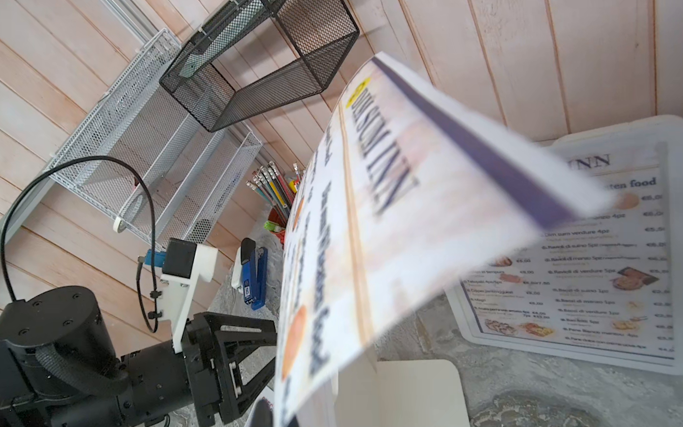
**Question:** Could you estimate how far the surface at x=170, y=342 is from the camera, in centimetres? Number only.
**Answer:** 26.2

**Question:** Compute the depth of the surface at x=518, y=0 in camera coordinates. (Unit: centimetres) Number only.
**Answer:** 43.6

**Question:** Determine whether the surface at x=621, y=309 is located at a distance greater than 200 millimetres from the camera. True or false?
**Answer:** true

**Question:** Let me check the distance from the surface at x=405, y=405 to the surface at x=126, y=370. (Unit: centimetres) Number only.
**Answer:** 32.4

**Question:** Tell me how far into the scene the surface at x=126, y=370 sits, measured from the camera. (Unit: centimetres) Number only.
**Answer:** 23.4

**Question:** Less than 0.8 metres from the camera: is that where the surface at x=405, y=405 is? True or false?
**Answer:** true

